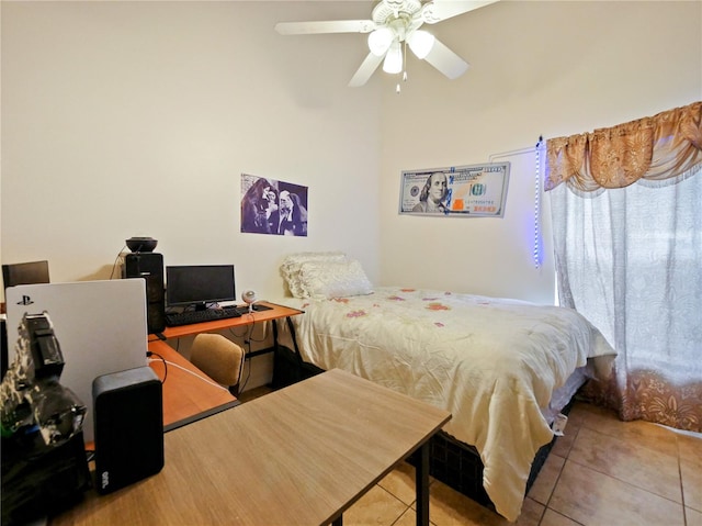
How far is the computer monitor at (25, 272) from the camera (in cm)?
134.5
